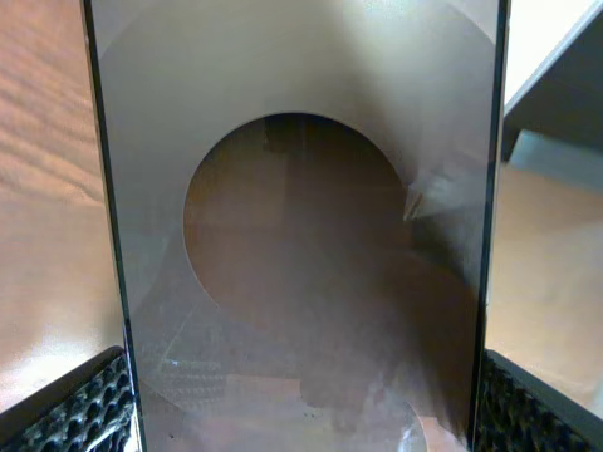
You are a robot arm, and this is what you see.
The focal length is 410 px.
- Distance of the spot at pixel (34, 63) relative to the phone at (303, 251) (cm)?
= 27.7
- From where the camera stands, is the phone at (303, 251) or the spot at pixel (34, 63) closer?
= phone at (303, 251)
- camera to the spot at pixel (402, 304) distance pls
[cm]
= 9.0
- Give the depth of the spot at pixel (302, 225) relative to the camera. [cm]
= 8.8
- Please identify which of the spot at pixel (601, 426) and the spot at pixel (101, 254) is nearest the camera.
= spot at pixel (601, 426)
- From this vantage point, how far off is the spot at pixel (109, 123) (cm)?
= 8.0
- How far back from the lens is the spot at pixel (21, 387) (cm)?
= 37.3
